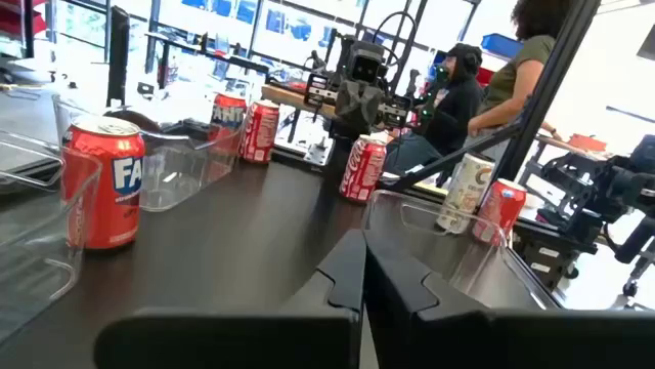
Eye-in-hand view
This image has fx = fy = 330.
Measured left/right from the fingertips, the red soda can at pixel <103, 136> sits 20.9 cm to the left.
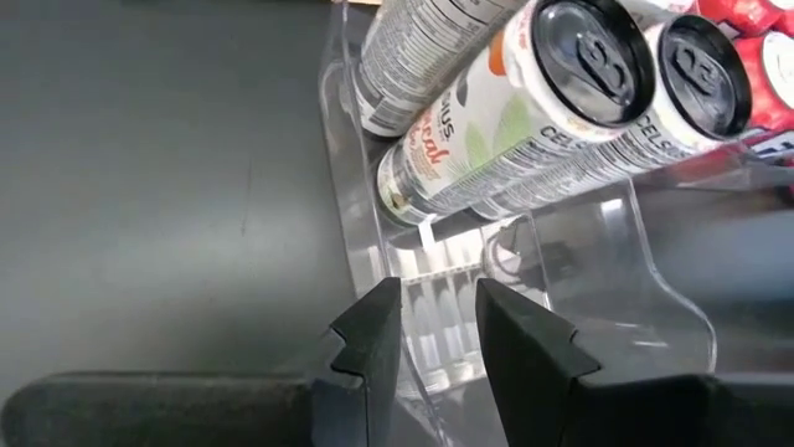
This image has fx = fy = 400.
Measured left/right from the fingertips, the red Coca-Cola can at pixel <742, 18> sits 20.2 cm to the right.
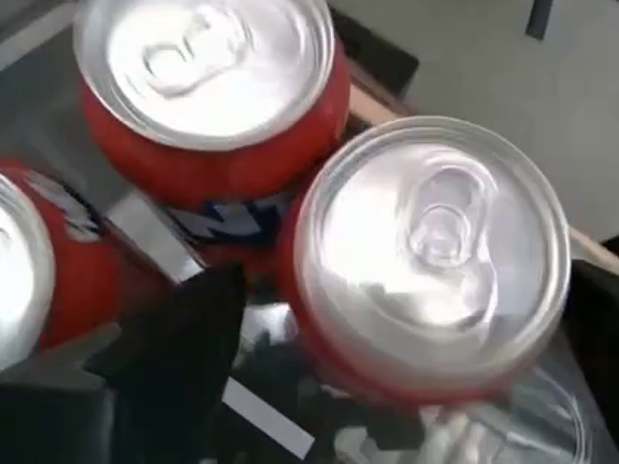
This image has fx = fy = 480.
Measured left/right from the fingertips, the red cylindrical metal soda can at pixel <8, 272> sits 7.1 cm to the left.
